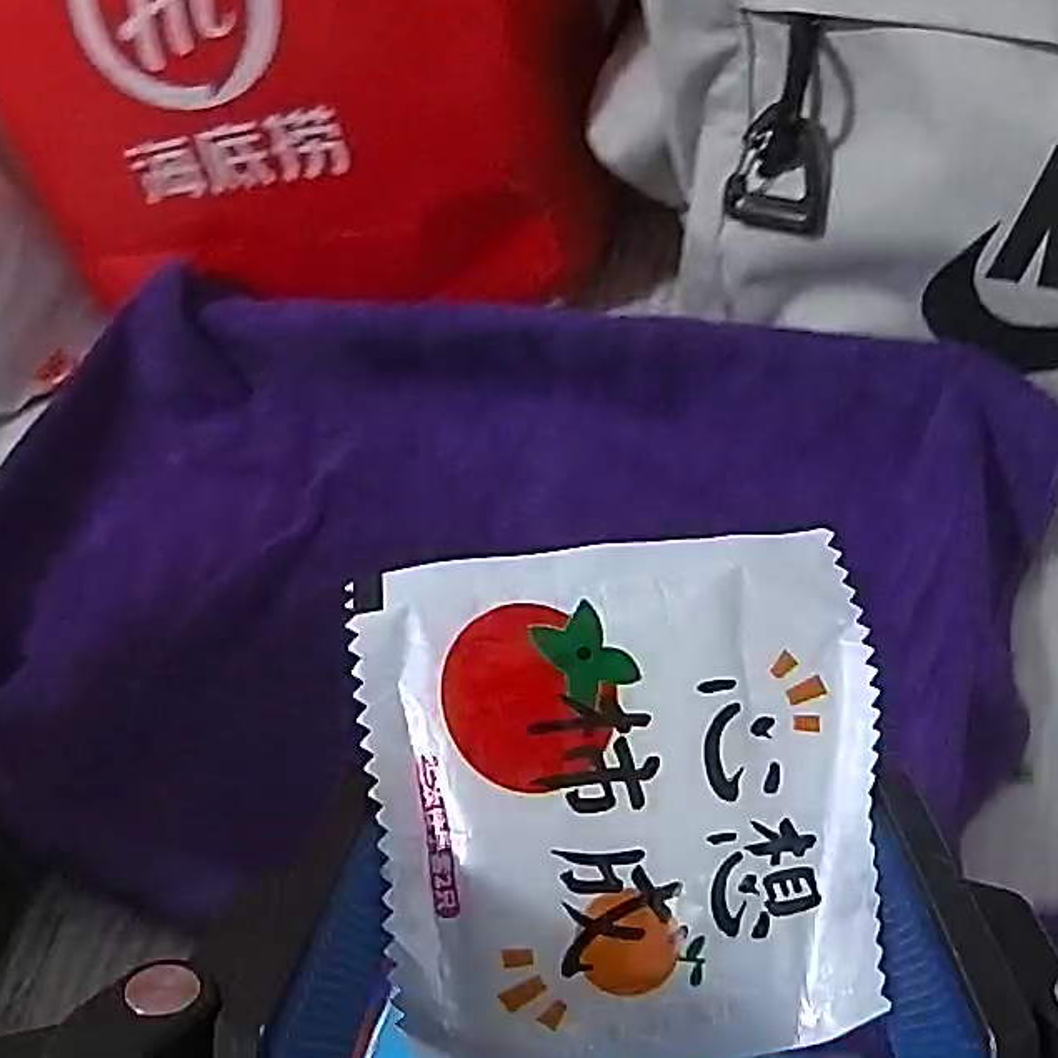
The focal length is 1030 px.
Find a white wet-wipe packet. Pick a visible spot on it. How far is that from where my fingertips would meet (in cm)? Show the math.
Where the fingertips would meet: pixel (638, 814), depth ≈ 12.9 cm
White wet-wipe packet: pixel (620, 748), depth ≈ 11.0 cm
Ahead = object depth − fingertip depth = 11.0 − 12.9 = -1.9 cm
Right of the fingertips ≈ -0.2 cm
Down from the fingertips ≈ -1.3 cm
Straight-line distance = √(ahead² + right² + down²) = √((-1.9)² + (-0.2)² + (-1.3)²) = 2.3 cm
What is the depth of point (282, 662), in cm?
29.2
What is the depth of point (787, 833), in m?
0.109
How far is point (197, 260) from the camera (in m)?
0.382
